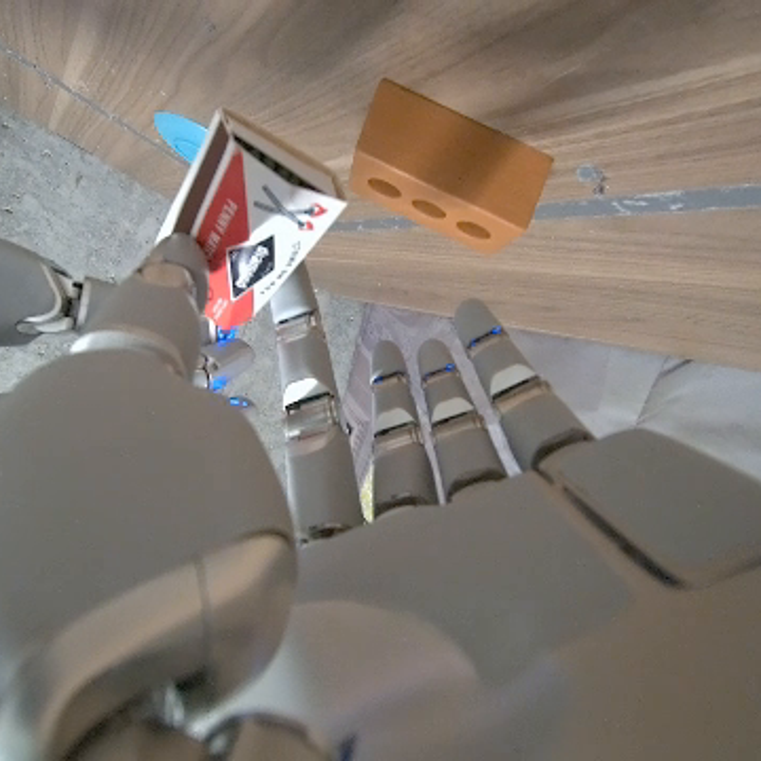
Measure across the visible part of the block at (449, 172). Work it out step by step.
Actual size ≈ 9.9 cm
Edge pixels: (361, 132), (532, 211)
Apparent size = √((532 - 361)² + (211 - 132)²) = 188 px
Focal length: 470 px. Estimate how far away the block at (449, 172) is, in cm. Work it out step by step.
Depth = focal length · actual size / apparent size = 470 · 9.9 / 188 = 24.8 cm
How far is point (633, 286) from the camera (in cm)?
34.8
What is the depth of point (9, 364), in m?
0.670
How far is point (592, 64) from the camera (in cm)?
18.4
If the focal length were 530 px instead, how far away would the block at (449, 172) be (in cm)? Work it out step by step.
Depth = focal length · actual size / apparent size = 530 · 9.9 / 188 = 27.9 cm
